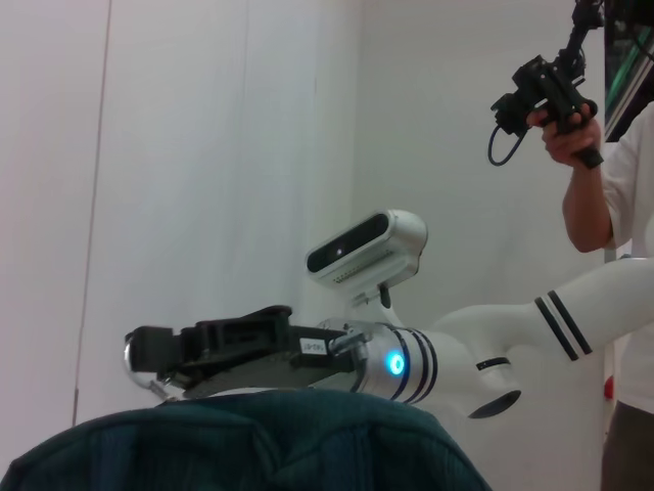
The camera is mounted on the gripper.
Operator: whats closer to the camera pixel (487, 69) or pixel (167, 227)
Robot: pixel (167, 227)
Operator: Pixel (481, 276) is less than 1.9 metres from camera, true? Reply YES or NO.
Robot: YES
Operator: How much farther than pixel (50, 169) is pixel (146, 130) from the camera?
Robot: 0.15 metres
Operator: Not the pixel distance, the real one: how far is pixel (146, 130) from pixel (487, 69)?
Robot: 1.09 metres
Operator: Estimate the true distance between pixel (527, 426) and pixel (432, 74).
Robot: 0.90 metres
Operator: i need the depth for pixel (527, 426)
Robot: 1.45 metres
Operator: Distance, pixel (167, 227) to pixel (50, 169)?
Robot: 0.21 metres
Operator: Tell me the distance from the viewpoint to pixel (432, 74).
Robot: 1.61 metres
